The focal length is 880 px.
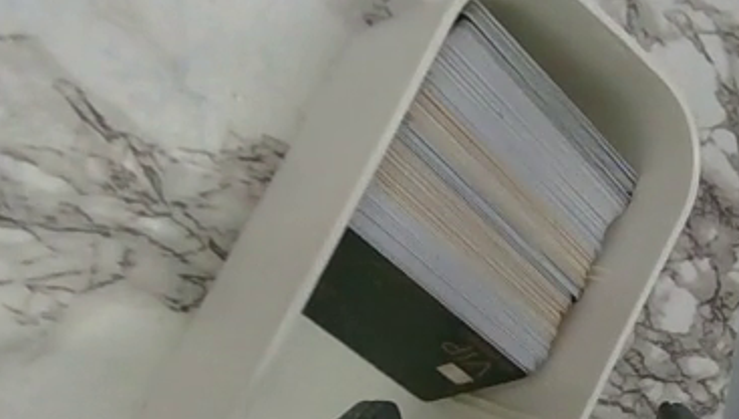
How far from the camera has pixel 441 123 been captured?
10.29 inches

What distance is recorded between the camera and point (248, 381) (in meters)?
0.214

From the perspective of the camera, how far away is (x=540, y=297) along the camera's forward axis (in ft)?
0.911

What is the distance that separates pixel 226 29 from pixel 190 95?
24mm

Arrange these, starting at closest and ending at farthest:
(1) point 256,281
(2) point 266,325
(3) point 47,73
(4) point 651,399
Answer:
(2) point 266,325, (1) point 256,281, (3) point 47,73, (4) point 651,399

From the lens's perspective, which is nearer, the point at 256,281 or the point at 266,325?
the point at 266,325

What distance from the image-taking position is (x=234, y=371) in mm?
228

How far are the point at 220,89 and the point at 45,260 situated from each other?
7.2 cm

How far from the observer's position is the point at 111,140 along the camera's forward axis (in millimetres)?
280

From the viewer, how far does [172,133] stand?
28.7cm

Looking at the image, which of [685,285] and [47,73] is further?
[685,285]

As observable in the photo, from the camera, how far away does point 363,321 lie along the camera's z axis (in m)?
0.290

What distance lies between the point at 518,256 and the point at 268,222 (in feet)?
0.250

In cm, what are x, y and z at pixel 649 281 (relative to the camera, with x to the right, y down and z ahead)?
(8.7, 2.2, 26.2)

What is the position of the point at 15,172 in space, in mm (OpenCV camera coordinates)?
(-96, -9, 271)

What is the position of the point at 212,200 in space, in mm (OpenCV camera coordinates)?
(-47, -2, 292)

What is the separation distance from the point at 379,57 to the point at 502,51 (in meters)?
0.037

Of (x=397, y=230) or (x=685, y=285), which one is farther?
(x=685, y=285)

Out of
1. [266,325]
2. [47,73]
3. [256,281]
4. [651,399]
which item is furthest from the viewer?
[651,399]

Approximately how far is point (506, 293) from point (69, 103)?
13.7cm

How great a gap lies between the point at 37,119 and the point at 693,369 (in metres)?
0.276

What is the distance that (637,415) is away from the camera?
363 mm

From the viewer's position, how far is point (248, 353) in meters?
0.225
